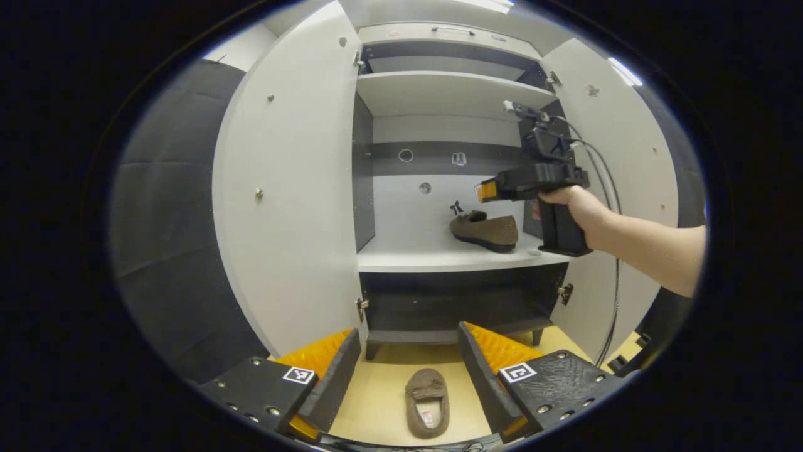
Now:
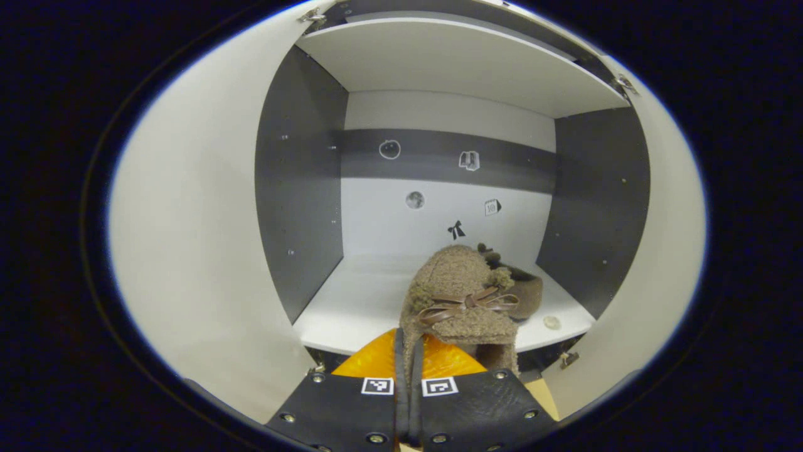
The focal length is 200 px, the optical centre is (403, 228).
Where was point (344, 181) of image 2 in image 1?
[375, 178]
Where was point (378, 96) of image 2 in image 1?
[395, 123]
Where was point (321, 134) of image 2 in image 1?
[362, 145]
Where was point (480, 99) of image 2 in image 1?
[461, 119]
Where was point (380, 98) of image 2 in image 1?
[396, 124]
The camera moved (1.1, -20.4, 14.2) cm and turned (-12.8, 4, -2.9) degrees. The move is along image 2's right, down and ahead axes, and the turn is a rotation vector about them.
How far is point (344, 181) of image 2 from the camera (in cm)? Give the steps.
Match in image 1: (375, 178)
Lens distortion: too large to triangulate
Depth ≈ 39.8 cm
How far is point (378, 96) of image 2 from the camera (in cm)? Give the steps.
Match in image 1: (395, 123)
Lens distortion: too large to triangulate
Depth ≈ 33.9 cm
